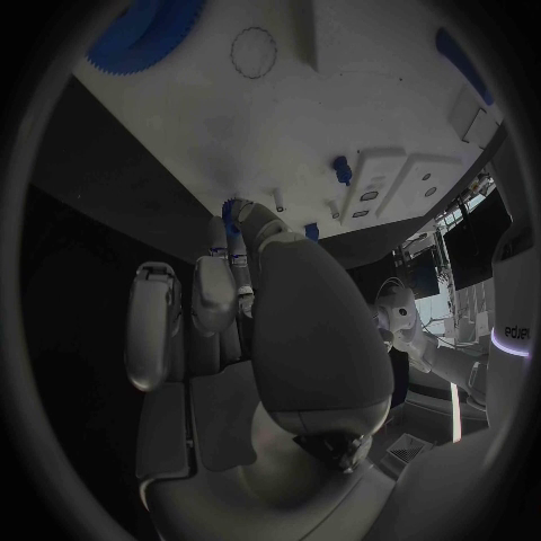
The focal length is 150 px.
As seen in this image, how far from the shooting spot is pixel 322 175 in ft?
0.43

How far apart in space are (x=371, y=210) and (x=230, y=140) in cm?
20.0

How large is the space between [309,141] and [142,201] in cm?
15.9

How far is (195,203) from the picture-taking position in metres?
0.14

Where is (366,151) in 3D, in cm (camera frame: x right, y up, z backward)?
(8.9, 8.4, -10.3)

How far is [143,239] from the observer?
0.559 ft

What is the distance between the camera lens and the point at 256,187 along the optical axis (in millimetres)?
136

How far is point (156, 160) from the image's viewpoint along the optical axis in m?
0.09

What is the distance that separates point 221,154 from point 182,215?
0.08 meters

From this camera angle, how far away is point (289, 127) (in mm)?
87

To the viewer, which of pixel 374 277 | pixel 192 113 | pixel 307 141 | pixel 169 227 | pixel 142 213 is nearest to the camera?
pixel 192 113

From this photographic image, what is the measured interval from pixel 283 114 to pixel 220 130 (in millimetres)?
42

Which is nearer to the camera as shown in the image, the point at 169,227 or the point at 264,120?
the point at 264,120

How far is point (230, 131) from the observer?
0.274 feet

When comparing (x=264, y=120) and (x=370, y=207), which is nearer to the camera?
(x=264, y=120)

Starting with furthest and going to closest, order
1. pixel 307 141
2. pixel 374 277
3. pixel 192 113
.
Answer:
pixel 374 277 → pixel 307 141 → pixel 192 113

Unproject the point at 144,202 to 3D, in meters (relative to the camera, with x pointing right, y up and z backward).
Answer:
(-0.123, 0.054, -0.117)

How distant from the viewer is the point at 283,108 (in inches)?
2.94

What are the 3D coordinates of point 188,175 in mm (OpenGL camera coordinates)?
(-65, 62, -106)

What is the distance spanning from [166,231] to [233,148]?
0.440 ft

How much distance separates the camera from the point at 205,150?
0.300 ft

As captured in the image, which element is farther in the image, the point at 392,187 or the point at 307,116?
the point at 392,187
